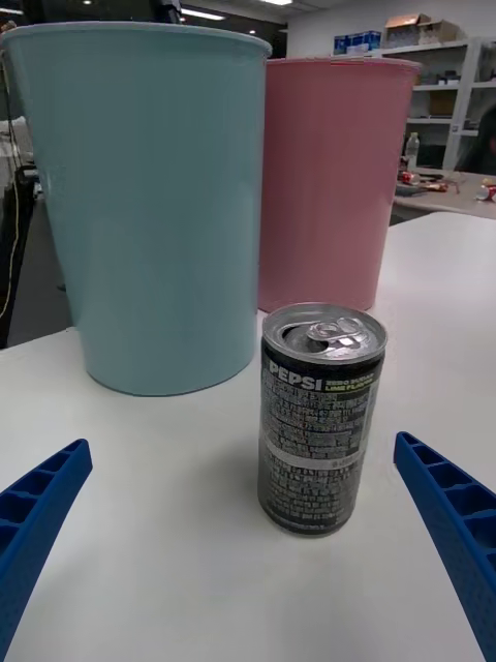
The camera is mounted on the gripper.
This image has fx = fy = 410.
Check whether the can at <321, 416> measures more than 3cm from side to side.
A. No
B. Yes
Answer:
B. Yes
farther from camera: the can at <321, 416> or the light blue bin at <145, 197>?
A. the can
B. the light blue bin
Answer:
B. the light blue bin
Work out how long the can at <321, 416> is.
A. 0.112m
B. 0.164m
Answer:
A. 0.112m
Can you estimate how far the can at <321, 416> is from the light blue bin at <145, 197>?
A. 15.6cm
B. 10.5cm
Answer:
A. 15.6cm
